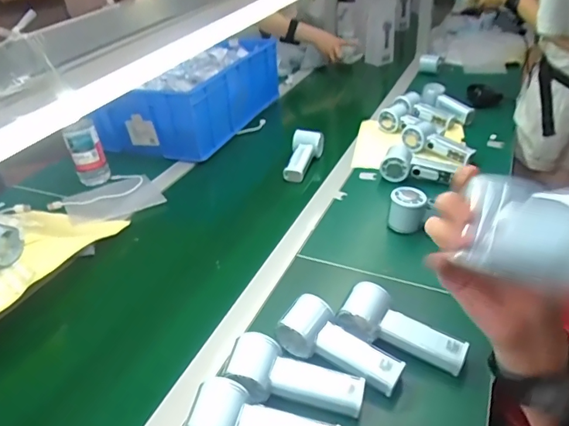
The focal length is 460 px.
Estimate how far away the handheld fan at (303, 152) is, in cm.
97.5
